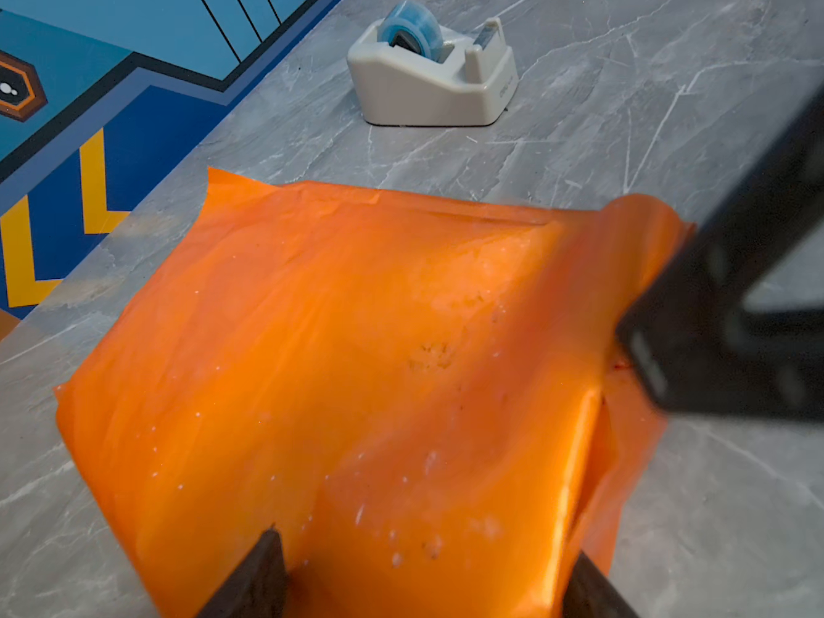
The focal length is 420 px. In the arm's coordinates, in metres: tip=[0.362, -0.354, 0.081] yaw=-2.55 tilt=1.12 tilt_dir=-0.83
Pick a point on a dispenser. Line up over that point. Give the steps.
Dispenser: at (435, 84)
Where the gripper would land: (475, 586)
Gap right in the picture ≈ 0.002 m
Gap up in the picture ≈ 0.271 m
Picture right, in the arm's axes = (cos(yaw), sin(yaw)) = (cos(-2.55), sin(-2.55)) = (-0.830, -0.558)
Picture up, in the arm's axes = (-sin(yaw), cos(yaw)) = (0.558, -0.830)
Move = gap right · picture right + gap up · picture up = 0.002 · (-0.830, -0.558) + 0.271 · (0.558, -0.830) = (0.150, -0.226) m
Target = tip + move = (0.362, -0.354) + (0.150, -0.226) = (0.512, -0.580) m
Length of the move = √(0.150² + (-0.226)²) = 0.271 m
Lined up already (within 0.02 m)? 0.271 ≥ 0.02, so no
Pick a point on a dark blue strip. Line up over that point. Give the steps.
Dark blue strip: at (56, 232)
Where the gripper would land: (475, 586)
Gap right in the picture ≈ -0.353 m
Gap up in the picture ≈ 0.261 m
Picture right, in the arm's axes = (cos(yaw), sin(yaw)) = (cos(-2.55), sin(-2.55)) = (-0.830, -0.558)
Picture up, in the arm's axes = (-sin(yaw), cos(yaw)) = (0.558, -0.830)
Move = gap right · picture right + gap up · picture up = -0.353 · (-0.830, -0.558) + 0.261 · (0.558, -0.830) = (0.439, -0.020) m
Target = tip + move = (0.362, -0.354) + (0.439, -0.020) = (0.801, -0.374) m
Length of the move = √(0.439² + (-0.020)²) = 0.439 m
Lined up already (within 0.02 m)? 0.439 ≥ 0.02, so no
